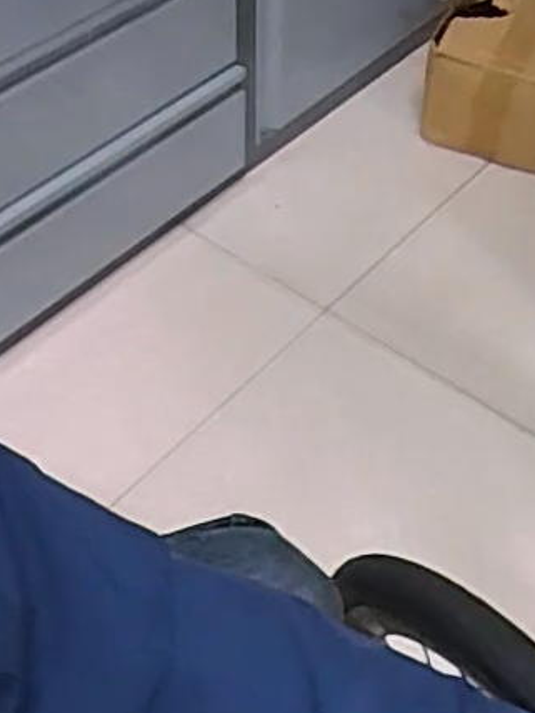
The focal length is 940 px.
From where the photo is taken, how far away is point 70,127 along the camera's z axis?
3.640 ft

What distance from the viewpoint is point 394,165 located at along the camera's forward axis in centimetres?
143.9

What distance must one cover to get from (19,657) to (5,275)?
2.779 ft

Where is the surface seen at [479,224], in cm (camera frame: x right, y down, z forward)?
(31.5, -19.8, 140.0)

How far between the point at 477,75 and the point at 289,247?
38.4cm

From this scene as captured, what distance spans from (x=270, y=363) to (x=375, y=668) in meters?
0.813

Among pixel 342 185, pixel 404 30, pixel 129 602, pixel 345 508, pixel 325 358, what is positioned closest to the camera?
pixel 129 602

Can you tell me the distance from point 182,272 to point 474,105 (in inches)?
19.82

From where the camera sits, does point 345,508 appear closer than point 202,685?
No

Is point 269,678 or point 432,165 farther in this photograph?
point 432,165

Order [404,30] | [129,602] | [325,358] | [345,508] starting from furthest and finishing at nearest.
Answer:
[404,30], [325,358], [345,508], [129,602]

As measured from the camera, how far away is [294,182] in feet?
4.691

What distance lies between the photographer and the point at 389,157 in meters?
1.448

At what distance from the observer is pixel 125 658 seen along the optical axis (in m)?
0.363

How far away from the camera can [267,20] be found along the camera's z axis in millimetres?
1276

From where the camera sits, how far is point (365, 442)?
1.127 m

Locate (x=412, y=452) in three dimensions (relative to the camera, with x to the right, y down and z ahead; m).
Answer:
(0.172, 0.114, 1.119)

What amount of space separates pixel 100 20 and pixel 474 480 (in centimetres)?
66.5

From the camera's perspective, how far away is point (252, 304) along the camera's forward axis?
126.2 cm

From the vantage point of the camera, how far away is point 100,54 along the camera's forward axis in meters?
1.071

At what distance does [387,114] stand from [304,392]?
1.796 ft

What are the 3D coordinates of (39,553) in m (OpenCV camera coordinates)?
(-0.083, 0.072, 0.346)

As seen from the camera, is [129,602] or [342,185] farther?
[342,185]
